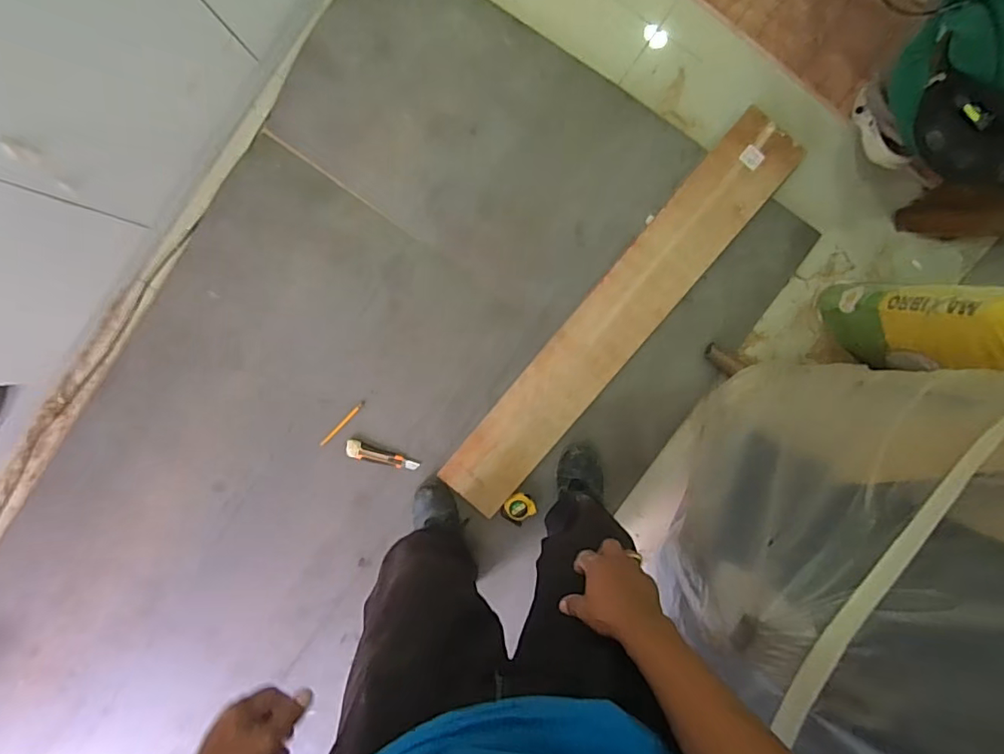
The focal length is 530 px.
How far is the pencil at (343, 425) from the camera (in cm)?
132.0
